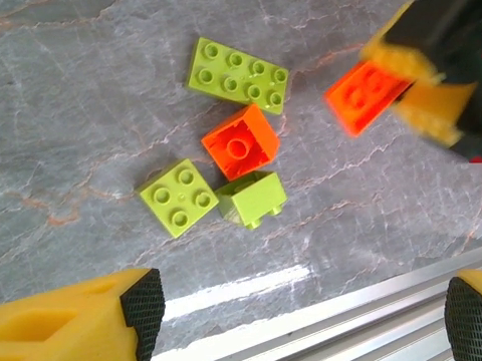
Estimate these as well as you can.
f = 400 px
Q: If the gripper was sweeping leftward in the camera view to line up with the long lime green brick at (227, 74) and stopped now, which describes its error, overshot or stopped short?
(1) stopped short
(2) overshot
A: 1
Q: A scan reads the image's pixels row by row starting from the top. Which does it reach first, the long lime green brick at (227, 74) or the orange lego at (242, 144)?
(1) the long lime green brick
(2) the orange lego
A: 1
